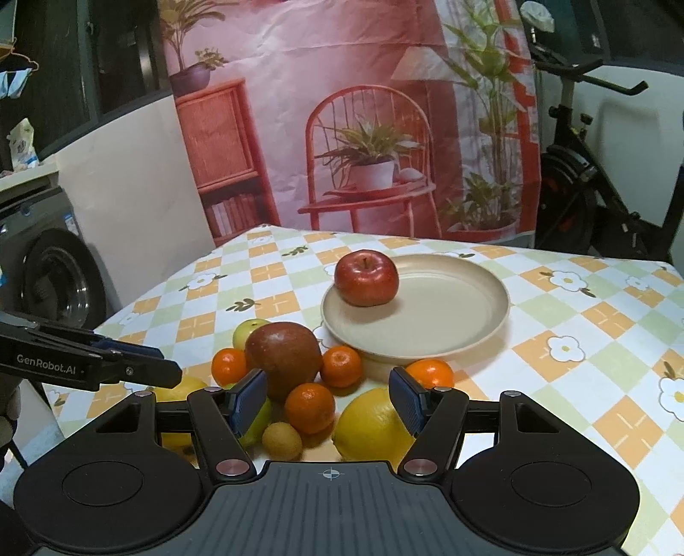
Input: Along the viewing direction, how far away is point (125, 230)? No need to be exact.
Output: 114 cm
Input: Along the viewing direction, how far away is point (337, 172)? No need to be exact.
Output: 92 cm
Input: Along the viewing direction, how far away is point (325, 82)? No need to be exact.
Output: 77 cm
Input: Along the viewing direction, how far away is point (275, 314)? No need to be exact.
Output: 39 cm
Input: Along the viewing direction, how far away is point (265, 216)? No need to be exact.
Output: 94 cm
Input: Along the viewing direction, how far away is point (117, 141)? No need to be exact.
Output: 96 cm
